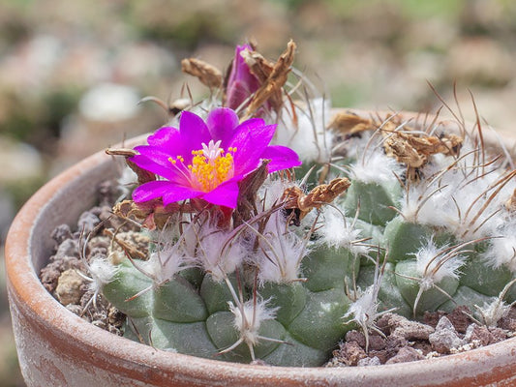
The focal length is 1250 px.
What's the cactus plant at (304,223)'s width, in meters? 0.071
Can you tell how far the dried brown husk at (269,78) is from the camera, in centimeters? 23.6
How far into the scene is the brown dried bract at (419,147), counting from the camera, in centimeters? 23.1
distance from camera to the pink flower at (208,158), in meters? 0.217
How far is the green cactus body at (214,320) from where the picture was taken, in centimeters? 21.0
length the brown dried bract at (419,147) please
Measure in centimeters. 1.4
